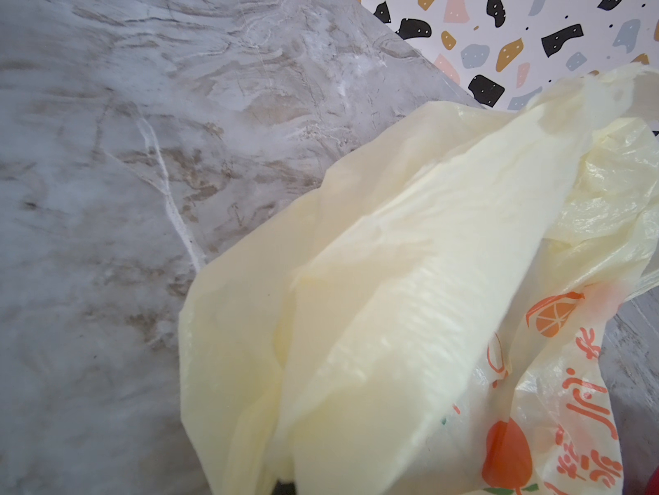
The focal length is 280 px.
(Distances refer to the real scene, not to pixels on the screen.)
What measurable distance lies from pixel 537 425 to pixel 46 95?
0.322 meters

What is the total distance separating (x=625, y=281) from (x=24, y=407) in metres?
0.343

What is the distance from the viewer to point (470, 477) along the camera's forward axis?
0.539ft

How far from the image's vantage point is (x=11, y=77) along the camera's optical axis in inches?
5.56

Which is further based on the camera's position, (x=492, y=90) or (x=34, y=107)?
(x=492, y=90)

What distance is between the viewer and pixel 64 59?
0.517ft

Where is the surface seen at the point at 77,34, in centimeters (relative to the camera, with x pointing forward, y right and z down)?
(16.7, -15.2, -12.0)

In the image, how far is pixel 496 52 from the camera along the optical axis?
0.416 metres

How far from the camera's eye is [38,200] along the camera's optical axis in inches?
4.95

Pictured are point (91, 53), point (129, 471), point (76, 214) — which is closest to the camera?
point (129, 471)

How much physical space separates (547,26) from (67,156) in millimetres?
544

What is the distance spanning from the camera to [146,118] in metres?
0.167

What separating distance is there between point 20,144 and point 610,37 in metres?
0.616

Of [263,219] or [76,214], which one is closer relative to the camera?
[76,214]

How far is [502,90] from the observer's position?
449mm

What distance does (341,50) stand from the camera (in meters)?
0.300

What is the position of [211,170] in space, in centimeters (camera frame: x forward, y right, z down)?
(17.3, -7.4, -4.5)
